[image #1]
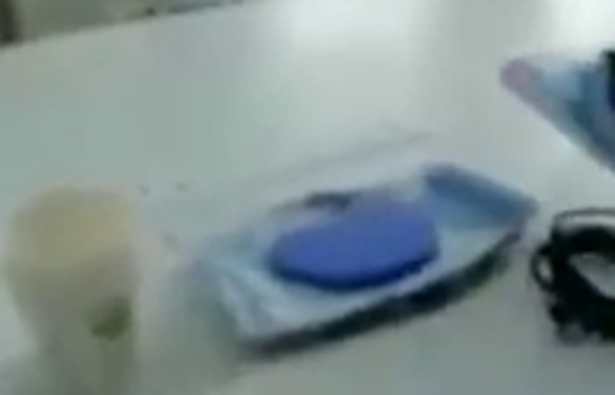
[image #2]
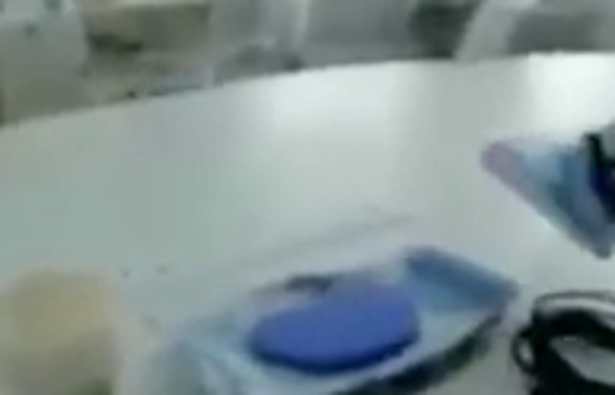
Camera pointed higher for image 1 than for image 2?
No.
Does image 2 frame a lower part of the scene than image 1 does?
No.
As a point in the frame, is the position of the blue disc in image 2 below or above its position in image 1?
Below.
